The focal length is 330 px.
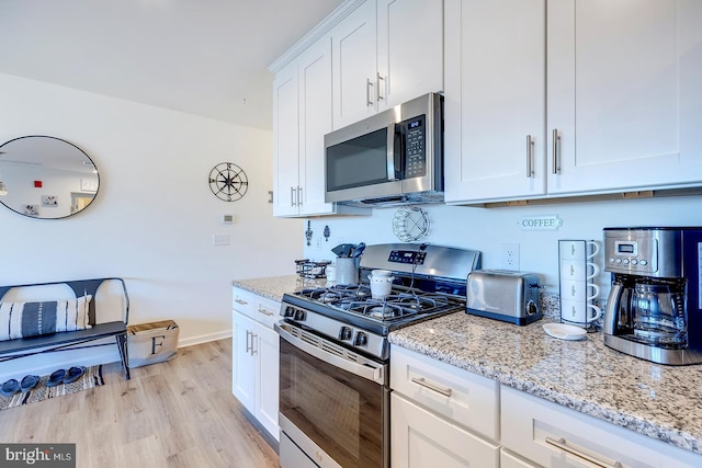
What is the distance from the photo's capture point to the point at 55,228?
2881 millimetres

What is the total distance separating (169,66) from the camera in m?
2.49

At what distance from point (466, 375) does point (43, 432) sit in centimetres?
264

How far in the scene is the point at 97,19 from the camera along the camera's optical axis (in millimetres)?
1929

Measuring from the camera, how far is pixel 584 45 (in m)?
0.99

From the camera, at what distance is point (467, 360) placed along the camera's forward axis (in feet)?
2.93

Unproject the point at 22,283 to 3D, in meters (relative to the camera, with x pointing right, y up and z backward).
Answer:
(-2.78, -0.42, -2.75)

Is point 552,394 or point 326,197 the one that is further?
point 326,197

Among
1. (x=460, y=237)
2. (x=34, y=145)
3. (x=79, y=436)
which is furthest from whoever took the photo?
(x=34, y=145)

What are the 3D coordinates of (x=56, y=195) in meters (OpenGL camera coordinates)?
(-2.60, 0.34, -2.88)

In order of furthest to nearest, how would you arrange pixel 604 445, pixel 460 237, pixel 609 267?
pixel 460 237 > pixel 609 267 > pixel 604 445

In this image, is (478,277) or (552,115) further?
(478,277)

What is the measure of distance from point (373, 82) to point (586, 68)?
3.10ft

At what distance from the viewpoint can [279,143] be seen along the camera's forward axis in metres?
2.47

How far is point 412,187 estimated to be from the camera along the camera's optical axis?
1388 mm

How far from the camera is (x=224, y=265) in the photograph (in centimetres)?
385

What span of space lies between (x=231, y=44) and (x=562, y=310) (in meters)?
2.43

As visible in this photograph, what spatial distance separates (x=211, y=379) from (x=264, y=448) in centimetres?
113

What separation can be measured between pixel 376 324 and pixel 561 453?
0.60m

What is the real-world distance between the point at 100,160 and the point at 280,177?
1959 mm

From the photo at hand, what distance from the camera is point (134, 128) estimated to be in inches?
129

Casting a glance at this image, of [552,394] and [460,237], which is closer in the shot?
[552,394]

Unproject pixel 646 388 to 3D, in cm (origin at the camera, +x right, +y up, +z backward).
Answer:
(65, -34, -72)
